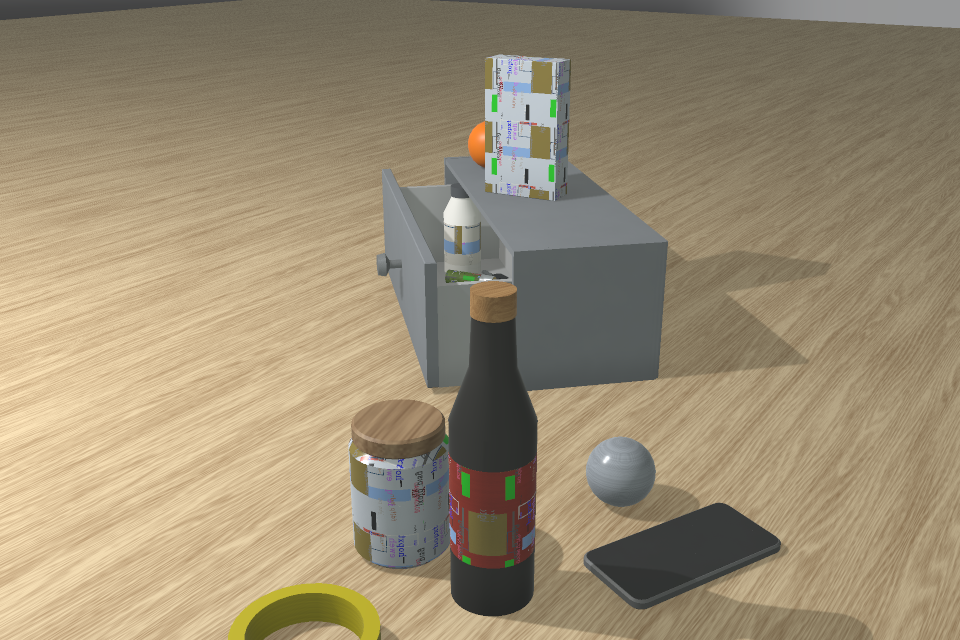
What depth does the camera see the ball at <620, 471> at? (Unit: centimetres)
Answer: 78 centimeters or so.
Judging by depth only, is the jar at <399, 483> nearer to the viewer than the spot at <517, 75>?
Answer: yep
Does the camera see the spot at <402, 323> from a shorter distance than the phone at <680, 554>?
Answer: nope
which is deeper the bottle at <492, 464> or the spot at <501, 157>
Answer: That's the spot at <501, 157>.
Is the spot at <458, 337> in excess of 49 centimeters from the lens?
Answer: yep
What distance is the spot at <524, 227> from the camera at? (Unit: centimetres)
Answer: Estimated at 103 centimeters.
Which is the more distant of the spot at <418, 541> and the spot at <507, 179>?
Answer: The spot at <507, 179>, by depth.
